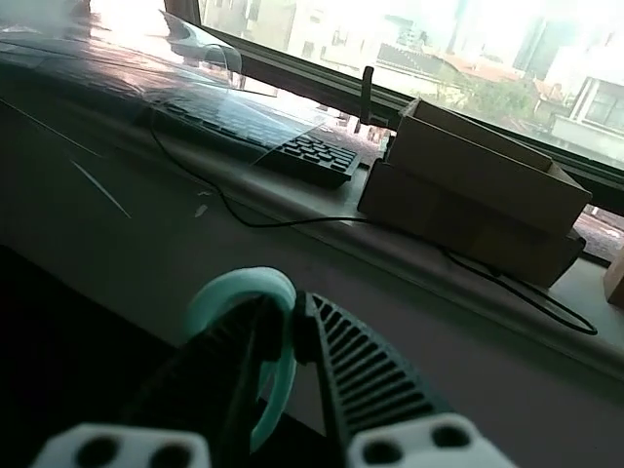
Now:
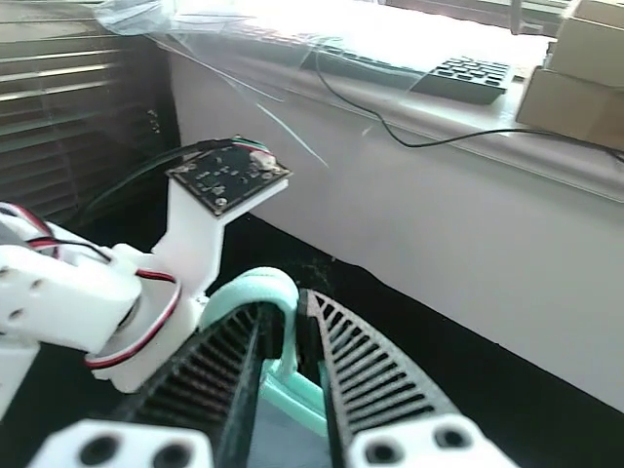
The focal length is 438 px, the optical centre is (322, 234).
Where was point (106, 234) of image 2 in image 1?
out of view
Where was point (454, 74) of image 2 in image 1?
[301, 154]
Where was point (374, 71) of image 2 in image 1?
[218, 139]
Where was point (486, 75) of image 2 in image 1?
[332, 159]
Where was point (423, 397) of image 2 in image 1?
on the gripper
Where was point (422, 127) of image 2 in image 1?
[264, 205]
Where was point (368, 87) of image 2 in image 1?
[208, 155]
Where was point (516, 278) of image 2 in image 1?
hidden
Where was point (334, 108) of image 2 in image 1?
[170, 173]
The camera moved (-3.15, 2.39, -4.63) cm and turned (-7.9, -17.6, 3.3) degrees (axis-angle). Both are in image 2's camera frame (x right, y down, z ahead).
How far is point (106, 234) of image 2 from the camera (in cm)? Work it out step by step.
Same point in image 1: out of view, so can't triangulate
Depth ≈ 68.2 cm
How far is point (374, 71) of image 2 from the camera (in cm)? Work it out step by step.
Same point in image 1: (218, 139)
Lens distortion: small
Without the rotation = (218, 139) rotated by (7.9, 17.6, -3.3) degrees = (346, 79)
Disparity in x = 346 − 374 = -28 px
Pixels from centre = 346 − 322 = 24 px
Depth = (focal length × move right − pixels from centre × move ahead) ÷ disparity = (438 × (-3.15) − 24 × (-4.63)) ÷ (-28) = (-1379.7 − (-111.12)) ÷ (-28) = -1268.58 ÷ (-28) = 45.3 cm
